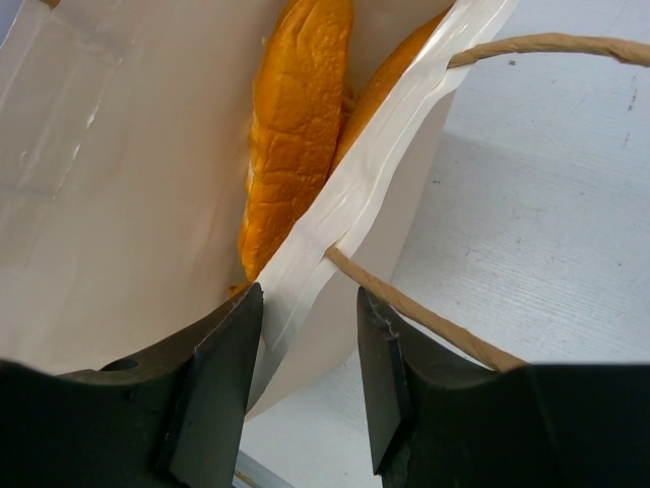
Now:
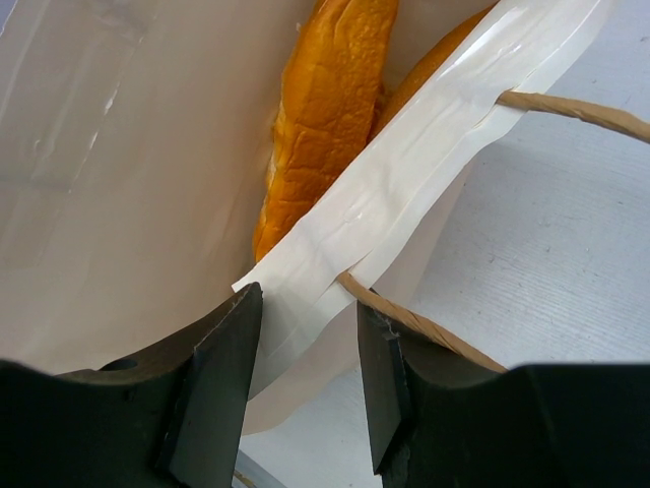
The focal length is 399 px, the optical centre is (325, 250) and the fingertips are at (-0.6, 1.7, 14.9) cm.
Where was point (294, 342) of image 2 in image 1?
[286, 336]
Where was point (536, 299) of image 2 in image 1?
[510, 287]
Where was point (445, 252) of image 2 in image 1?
[423, 247]
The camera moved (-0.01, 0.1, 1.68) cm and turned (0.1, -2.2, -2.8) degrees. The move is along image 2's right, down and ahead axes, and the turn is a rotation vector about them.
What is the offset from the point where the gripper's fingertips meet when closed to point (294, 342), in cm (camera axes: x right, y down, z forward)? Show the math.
Match in image 1: (286, 336)
Lens distortion: small
With the camera's turn undone = (286, 336) rotated by (-0.1, 2.2, 2.8) degrees = (297, 335)
Parallax in y = 335 - 342 = -7 px, too small to triangulate
Depth by eye ~ 14.0 cm
Right of the camera = (x - centre x) * depth / focal length = (294 - 325) * 14.0 / 399 = -1.1 cm
Down from the camera = (y - centre y) * depth / focal length = (342 - 250) * 14.0 / 399 = 3.2 cm
From the fingertips = (right, down, depth) - fingertips = (-1.1, 3.2, 14.0) - (-0.6, 1.7, 14.9) = (-0.5, 1.5, -0.9) cm
Between the fingers? yes
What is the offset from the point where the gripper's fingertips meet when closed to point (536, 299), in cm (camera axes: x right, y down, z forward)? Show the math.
Match in image 1: (510, 287)
Lens distortion: small
With the camera's turn undone = (510, 287) rotated by (-0.1, 2.2, 2.8) degrees = (527, 298)
Parallax in x = 527 - 536 = -9 px, too small to triangulate
Depth by eye ~ 34.0 cm
Right of the camera ~ 18.2 cm
Down from the camera ~ 4.2 cm
From the fingertips = (right, down, depth) - fingertips = (18.2, 4.2, 34.0) - (-0.6, 1.7, 14.9) = (18.8, 2.5, 19.1) cm
Between the fingers? no
